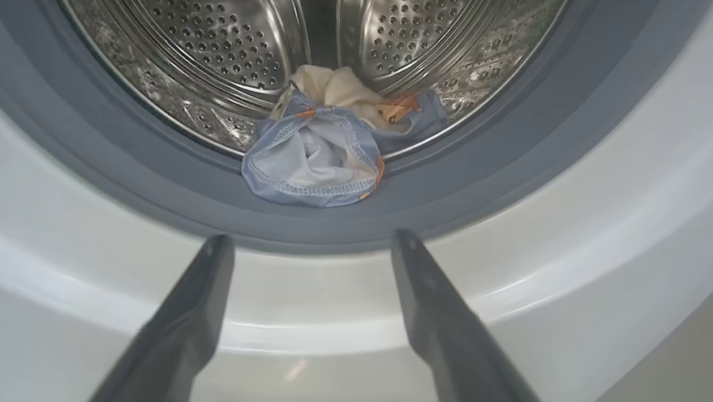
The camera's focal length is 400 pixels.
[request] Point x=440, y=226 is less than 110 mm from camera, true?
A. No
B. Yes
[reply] A.
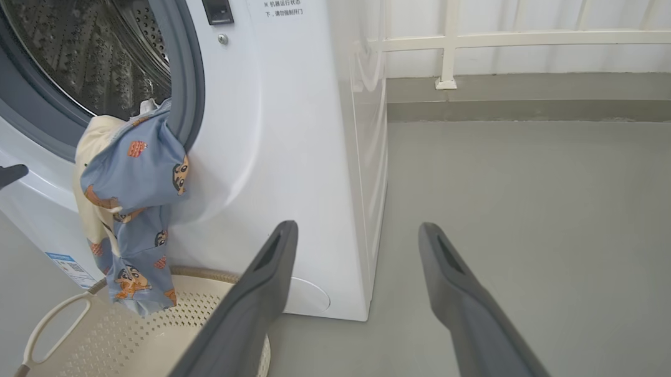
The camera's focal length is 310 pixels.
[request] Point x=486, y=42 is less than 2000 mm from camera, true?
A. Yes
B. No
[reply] A.
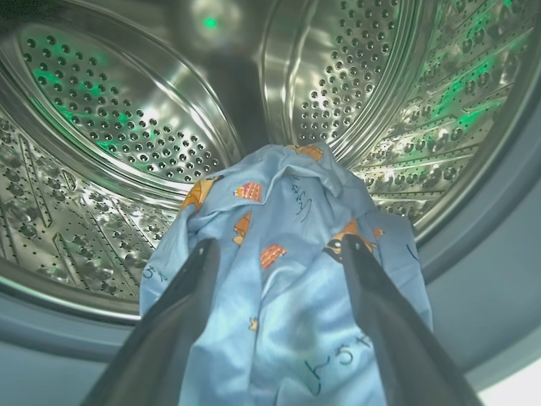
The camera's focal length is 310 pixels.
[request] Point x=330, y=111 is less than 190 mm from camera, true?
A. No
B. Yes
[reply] A.
